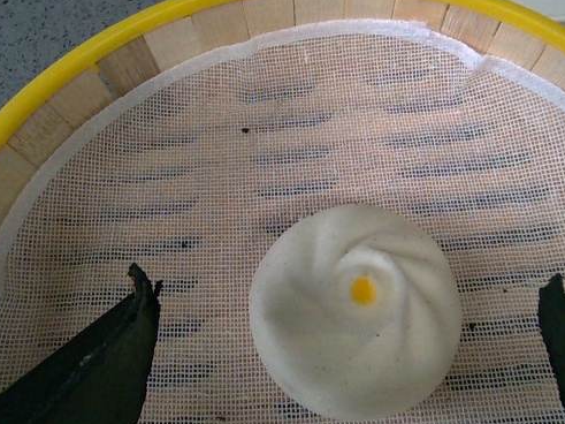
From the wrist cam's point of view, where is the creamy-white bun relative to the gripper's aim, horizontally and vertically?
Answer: right: 0.3 cm, down: 0.4 cm
